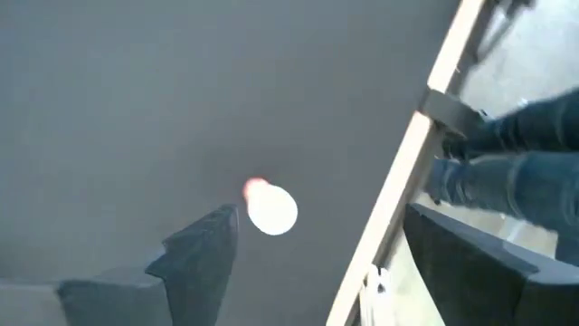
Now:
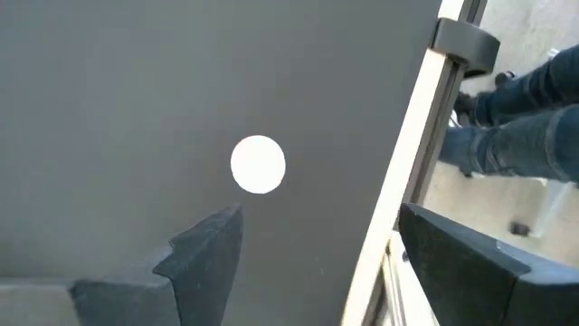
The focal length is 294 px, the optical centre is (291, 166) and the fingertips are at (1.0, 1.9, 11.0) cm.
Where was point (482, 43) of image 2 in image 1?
[461, 113]
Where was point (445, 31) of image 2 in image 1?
[433, 101]
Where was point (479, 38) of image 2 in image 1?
[459, 110]
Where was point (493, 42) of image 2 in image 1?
[469, 111]
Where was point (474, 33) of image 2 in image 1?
[456, 106]
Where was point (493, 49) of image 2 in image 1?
[468, 116]
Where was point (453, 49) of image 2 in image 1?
[438, 116]
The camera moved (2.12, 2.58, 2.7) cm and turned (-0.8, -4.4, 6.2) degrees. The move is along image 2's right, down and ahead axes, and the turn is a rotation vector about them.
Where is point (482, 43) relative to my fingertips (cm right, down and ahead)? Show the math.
Match in image 1: (461, 113)
Lens distortion: small
Corrected for the turn = (461, 113) rotated by (0.8, 4.4, -6.2) degrees = (486, 86)
Parallax in y = 86 − 43 = 43 px
Pixels from centre = 86 − 166 = -80 px
Depth = (focal length × move down − pixels from centre × move ahead) / parallax = (294 × 2.58 − (-80) × 2.7) / 43 = (758.52 − (-216)) / 43 = 974.52 / 43 = 22.7 cm
Right of the camera ≈ 14.9 cm
Down from the camera ≈ -9.6 cm
Offset = (right, down, depth) − fingertips = (14.9, -9.6, 22.7) − (1.0, 1.9, 11.0) = (13.9, -11.5, 11.7) cm
Between the fingers? no
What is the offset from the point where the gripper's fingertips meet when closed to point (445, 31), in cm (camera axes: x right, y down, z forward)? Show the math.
Match in image 1: (433, 101)
Lens distortion: small
Corrected for the turn = (433, 101) rotated by (0.8, 4.4, -6.2) degrees = (454, 77)
Parallax in y = 77 − 31 = 46 px
Pixels from centre = 77 − 166 = -89 px
Depth = (focal length × move down − pixels from centre × move ahead) / parallax = (294 × 2.58 − (-89) × 2.7) / 46 = (758.52 − (-240.3)) / 46 = 998.82 / 46 = 21.7 cm
Right of the camera ≈ 11.5 cm
Down from the camera ≈ -10.1 cm
Offset = (right, down, depth) − fingertips = (11.5, -10.1, 21.7) − (1.0, 1.9, 11.0) = (10.5, -12.0, 10.7) cm
Between the fingers? no
